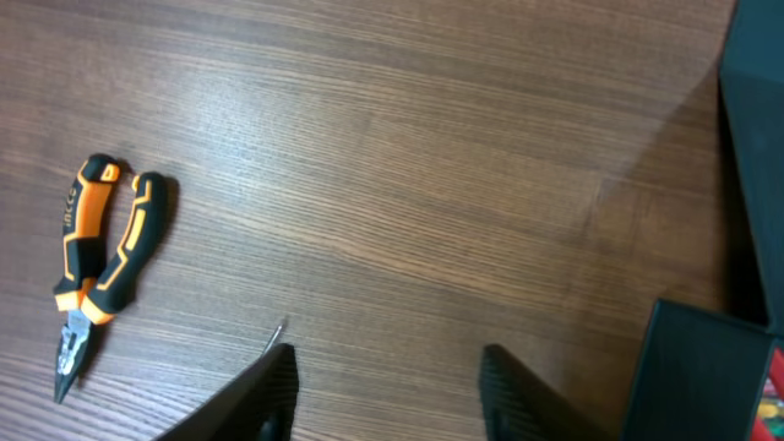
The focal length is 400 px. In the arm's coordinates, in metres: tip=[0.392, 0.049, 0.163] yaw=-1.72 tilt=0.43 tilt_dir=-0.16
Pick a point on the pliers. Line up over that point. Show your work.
Pliers: at (93, 288)
Spot straight below the gripper: (388, 265)
Offset right in the image: about -0.188 m
Offset up in the image: about -0.015 m
Image right, in the arm's axes = (cos(yaw), sin(yaw)) = (cos(-1.72), sin(-1.72)) = (-0.149, -0.989)
Image up, in the arm's axes = (-sin(yaw), cos(yaw)) = (0.989, -0.149)
Move = offset right * image right + offset up * image up = -0.188 * (-0.149, -0.989) + (-0.015) * (0.989, -0.149) = (0.013, 0.188) m
Goal = tip + move = (0.392, 0.049) + (0.013, 0.188) = (0.405, 0.237) m
Length of the move = sqrt(0.013^2 + 0.188^2) = 0.188 m
Lined up already (within 0.02 m)? 0.188 >= 0.02, so no
